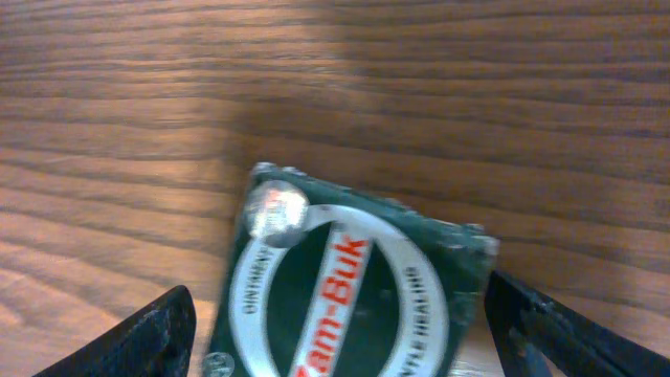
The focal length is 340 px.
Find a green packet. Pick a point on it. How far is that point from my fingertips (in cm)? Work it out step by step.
Where the fingertips would meet: pixel (331, 311), depth ≈ 9.5 cm
Green packet: pixel (357, 276), depth ≈ 8.3 cm
Forward = object depth - fingertip depth = 8.3 - 9.5 = -1.2 cm
Right of the fingertips ≈ 0.6 cm
Down from the fingertips ≈ -1.3 cm
Total distance = √(forward² + right² + down²) = √((-1.2)² + 0.6² + (-1.3)²) = 1.9 cm
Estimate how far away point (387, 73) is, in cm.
10.7
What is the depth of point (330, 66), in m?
0.112
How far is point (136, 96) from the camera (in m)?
0.130
